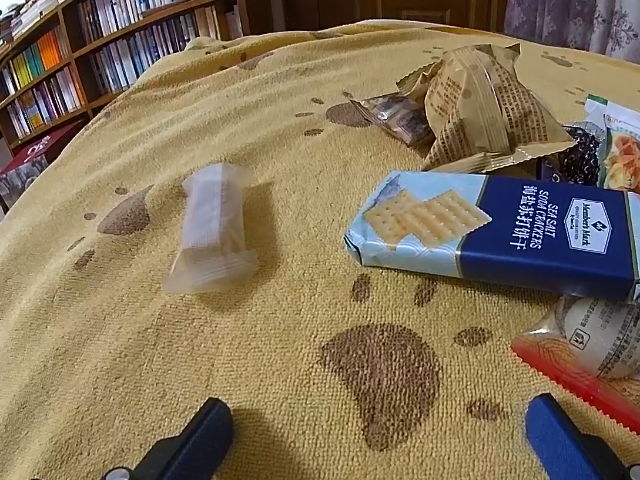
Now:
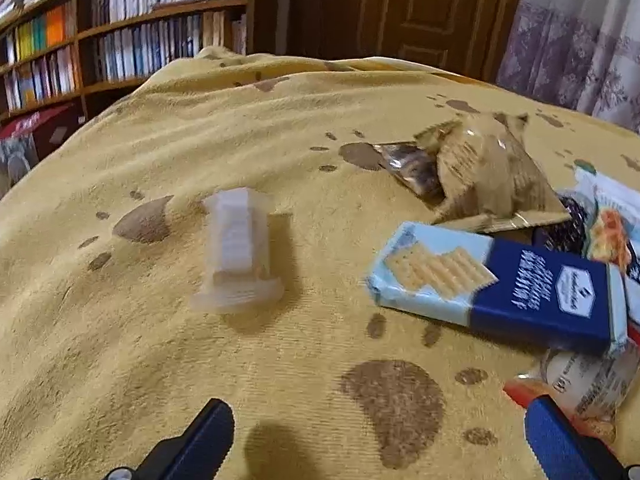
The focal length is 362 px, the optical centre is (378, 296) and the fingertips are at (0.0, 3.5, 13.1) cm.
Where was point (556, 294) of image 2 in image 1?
[564, 229]
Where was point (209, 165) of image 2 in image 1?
[192, 150]
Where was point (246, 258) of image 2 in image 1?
[215, 231]
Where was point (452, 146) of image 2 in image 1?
[436, 86]
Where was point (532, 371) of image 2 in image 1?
[547, 324]
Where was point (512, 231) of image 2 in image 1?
[512, 167]
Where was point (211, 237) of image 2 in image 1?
[186, 217]
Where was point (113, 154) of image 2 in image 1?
[100, 157]
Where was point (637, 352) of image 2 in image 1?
out of view
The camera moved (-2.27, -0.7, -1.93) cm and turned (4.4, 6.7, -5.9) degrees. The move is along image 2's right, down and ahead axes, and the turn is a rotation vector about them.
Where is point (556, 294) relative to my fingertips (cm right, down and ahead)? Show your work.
Match in image 1: (564, 229)
Lens distortion: noticeable, but triangulation still works here
With the camera's turn undone = (564, 229) rotated by (-4.4, -6.7, 5.9) degrees = (516, 276)
Disparity in x = 516 − 556 = -40 px
Pixels from centre = 516 − 378 = 138 px
Depth = (focal length × move right − pixels from centre × move ahead) ÷ disparity = (362 × (-2.27) − 138 × (-1.93)) ÷ (-40) = (-821.74 − (-266.34)) ÷ (-40) = -555.4 ÷ (-40) = 13.9 cm
Right of the camera ≈ 7.4 cm
Down from the camera ≈ -0.1 cm
From the fingertips = (right, down, depth) − fingertips = (7.4, -0.1, 13.9) − (0.0, 3.5, 13.1) = (7.4, -3.6, 0.8) cm
Would the fingertips close on that exact spot? no
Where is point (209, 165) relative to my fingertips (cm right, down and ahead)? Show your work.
Match in image 1: (192, 150)
Lens distortion: too large to triangulate
Depth ≈ 21.3 cm
Right of the camera ≈ -11.4 cm
Down from the camera ≈ -8.8 cm
From the fingertips = (right, down, depth) − fingertips = (-11.4, -8.8, 21.3) − (0.0, 3.5, 13.1) = (-11.4, -12.3, 8.2) cm
Would the fingertips close on that exact spot? no
